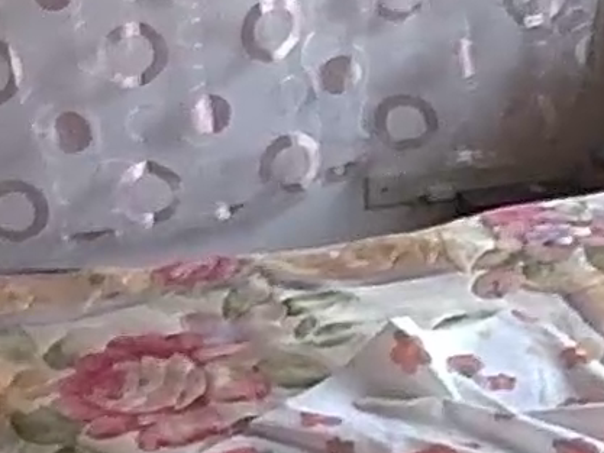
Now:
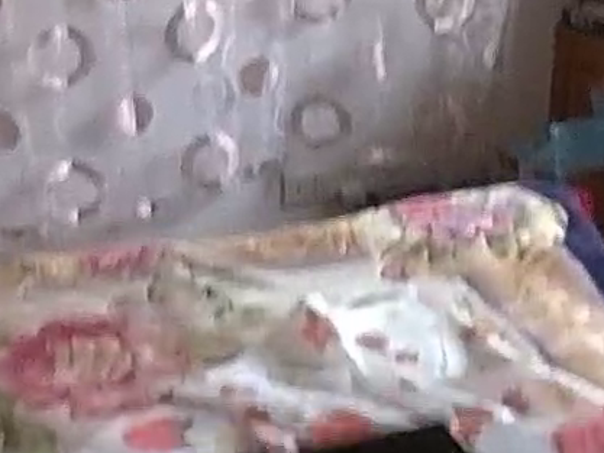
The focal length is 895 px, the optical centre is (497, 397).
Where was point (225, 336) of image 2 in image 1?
[306, 357]
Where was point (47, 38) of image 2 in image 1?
[117, 36]
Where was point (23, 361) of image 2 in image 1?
[90, 381]
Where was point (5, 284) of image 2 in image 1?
[72, 297]
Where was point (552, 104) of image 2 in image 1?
out of view
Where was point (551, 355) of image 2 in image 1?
out of view
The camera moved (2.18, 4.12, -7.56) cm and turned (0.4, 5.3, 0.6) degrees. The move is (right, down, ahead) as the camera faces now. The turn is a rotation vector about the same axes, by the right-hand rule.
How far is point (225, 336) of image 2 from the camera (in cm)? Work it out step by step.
Match in image 1: (306, 357)
Lens distortion: too large to triangulate
Estimated depth: about 112.0 cm
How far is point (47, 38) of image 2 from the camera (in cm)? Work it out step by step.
Match in image 1: (117, 36)
Lens distortion: too large to triangulate
Estimated depth: about 167.7 cm
